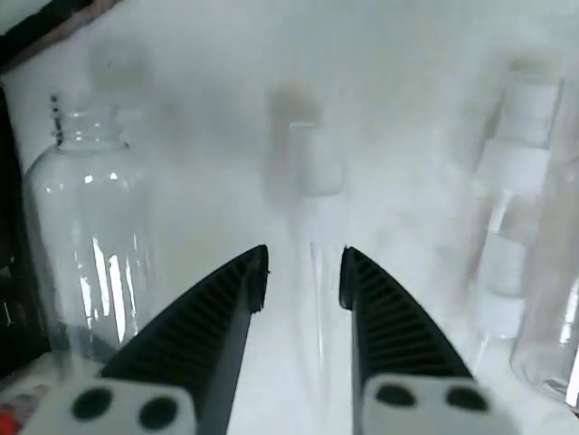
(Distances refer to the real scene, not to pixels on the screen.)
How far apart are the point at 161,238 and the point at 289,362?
8.2cm

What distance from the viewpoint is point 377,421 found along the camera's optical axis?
0.239 feet

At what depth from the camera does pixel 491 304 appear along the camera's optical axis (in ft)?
0.626

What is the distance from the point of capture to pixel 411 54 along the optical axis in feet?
0.517

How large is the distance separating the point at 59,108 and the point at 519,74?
18.1 cm

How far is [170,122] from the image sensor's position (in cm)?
16.3

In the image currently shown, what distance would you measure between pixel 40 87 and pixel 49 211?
0.162 feet

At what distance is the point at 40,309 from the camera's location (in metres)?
0.183

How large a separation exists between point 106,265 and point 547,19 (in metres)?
0.207

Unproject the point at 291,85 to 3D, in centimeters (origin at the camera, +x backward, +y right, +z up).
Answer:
(-15.7, -0.3, 5.1)

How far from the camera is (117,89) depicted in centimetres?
15.9

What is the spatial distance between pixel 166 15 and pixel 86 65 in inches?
1.40

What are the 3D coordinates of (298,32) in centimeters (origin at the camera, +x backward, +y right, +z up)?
(-15.2, 0.0, 6.9)

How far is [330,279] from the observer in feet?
0.608

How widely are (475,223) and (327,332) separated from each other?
0.083 m

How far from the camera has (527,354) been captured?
200mm

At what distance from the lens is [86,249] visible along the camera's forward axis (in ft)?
0.580

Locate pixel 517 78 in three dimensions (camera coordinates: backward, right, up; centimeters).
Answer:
(-16.4, 8.8, 5.6)
